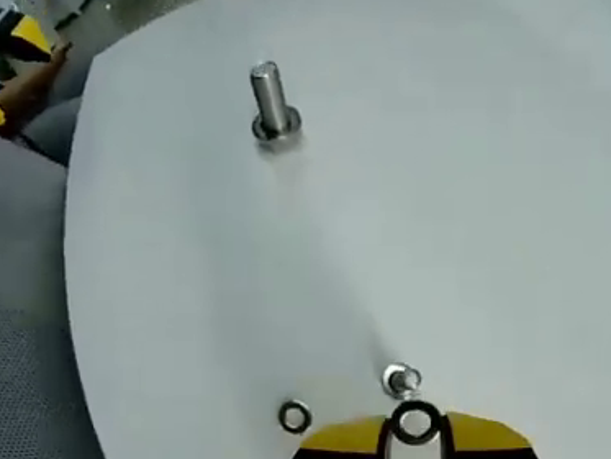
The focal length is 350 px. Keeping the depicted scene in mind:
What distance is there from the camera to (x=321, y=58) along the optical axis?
308 mm

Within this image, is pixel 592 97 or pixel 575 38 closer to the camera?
pixel 592 97

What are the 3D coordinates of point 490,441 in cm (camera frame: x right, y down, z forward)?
(4.6, 5.7, 7.0)

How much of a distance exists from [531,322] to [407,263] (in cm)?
8.7

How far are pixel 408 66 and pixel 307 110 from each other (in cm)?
10.5

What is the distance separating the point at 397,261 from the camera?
205mm

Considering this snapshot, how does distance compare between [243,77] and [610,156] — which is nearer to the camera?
[610,156]

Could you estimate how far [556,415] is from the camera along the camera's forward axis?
14.3cm

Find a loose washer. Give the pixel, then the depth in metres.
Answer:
(294, 415), 0.176 metres

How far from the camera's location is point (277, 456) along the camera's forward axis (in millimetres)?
167

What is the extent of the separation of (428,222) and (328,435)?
160 mm

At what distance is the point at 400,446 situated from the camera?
15.7 cm

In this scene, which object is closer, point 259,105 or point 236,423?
point 236,423

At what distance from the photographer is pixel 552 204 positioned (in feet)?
0.67

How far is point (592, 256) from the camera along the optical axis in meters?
0.18

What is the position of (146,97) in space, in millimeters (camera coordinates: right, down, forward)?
(-181, -142, 332)

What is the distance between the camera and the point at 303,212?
0.23 metres

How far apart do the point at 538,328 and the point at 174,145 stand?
31.3 centimetres
